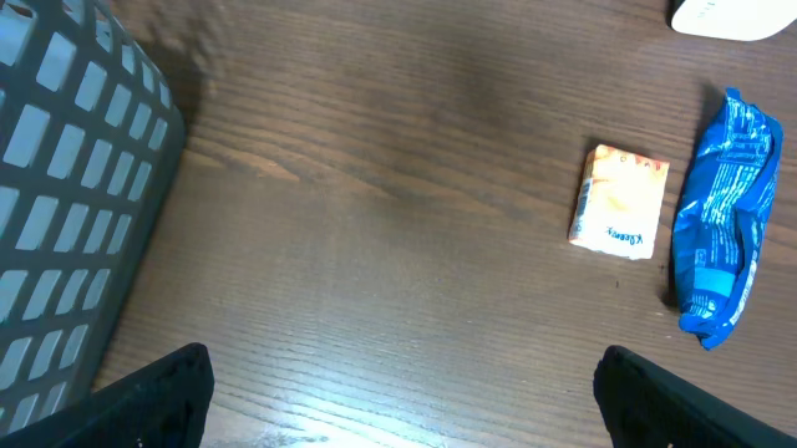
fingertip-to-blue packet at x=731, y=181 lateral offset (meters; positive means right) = 0.247
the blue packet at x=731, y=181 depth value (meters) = 0.300
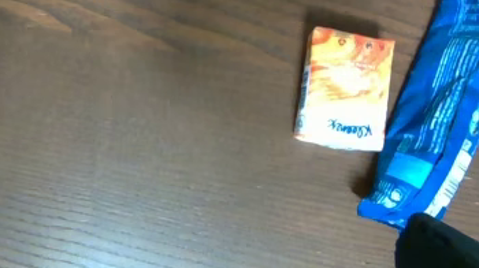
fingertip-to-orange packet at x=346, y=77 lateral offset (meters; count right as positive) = 0.105
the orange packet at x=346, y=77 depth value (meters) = 0.286
